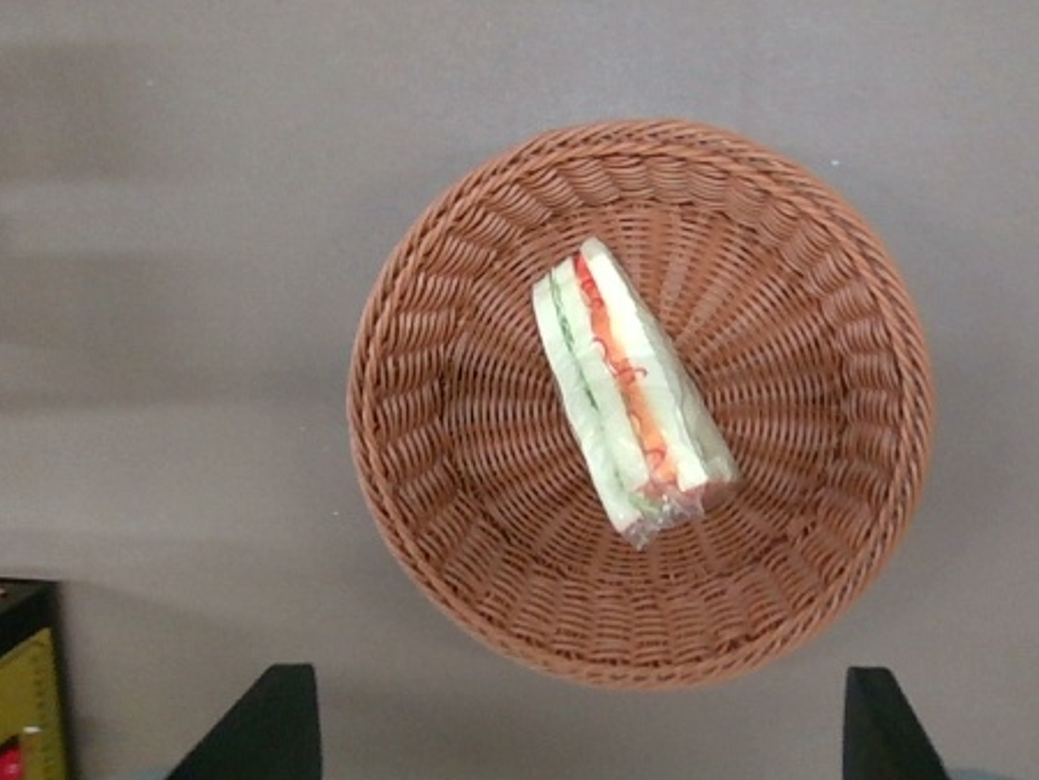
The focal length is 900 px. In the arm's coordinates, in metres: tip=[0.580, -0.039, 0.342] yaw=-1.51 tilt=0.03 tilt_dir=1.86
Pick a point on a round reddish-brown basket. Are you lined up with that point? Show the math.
Round reddish-brown basket: pixel (779, 298)
Spot straight below the gripper: (640, 420)
Offset right in the image ~ 0.071 m
Offset up in the image ~ 0.046 m
Image right, in the arm's axes = (cos(yaw), sin(yaw)) = (cos(-1.51), sin(-1.51)) = (0.061, -0.998)
Image up, in the arm's axes = (-sin(yaw), cos(yaw)) = (0.998, 0.061)
Move = offset right * image right + offset up * image up = 0.071 * (0.061, -0.998) + 0.046 * (0.998, 0.061) = (0.050, -0.068) m
New position = tip + move = (0.580, -0.039) + (0.050, -0.068) = (0.630, -0.107) m
Distance to move = sqrt(0.050**2 + (-0.068)**2) = 0.084 m
Lined up (within 0.02 m)? 0.084 >= 0.02, so no
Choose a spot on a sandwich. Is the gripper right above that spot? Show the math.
Sandwich: pixel (656, 455)
Spot straight below the gripper: (640, 420)
Offset right in the image ~ 0.008 m
Offset up in the image ~ -0.014 m
Image right, in the arm's axes = (cos(yaw), sin(yaw)) = (cos(-1.51), sin(-1.51)) = (0.061, -0.998)
Image up, in the arm's axes = (-sin(yaw), cos(yaw)) = (0.998, 0.061)
Move = offset right * image right + offset up * image up = 0.008 * (0.061, -0.998) + (-0.014) * (0.998, 0.061) = (-0.013, -0.009) m
New position = tip + move = (0.580, -0.039) + (-0.013, -0.009) = (0.567, -0.048) m
Distance to move = sqrt((-0.013)**2 + (-0.009)**2) = 0.016 m
Lined up (within 0.02 m)? 0.016 < 0.02, so yes
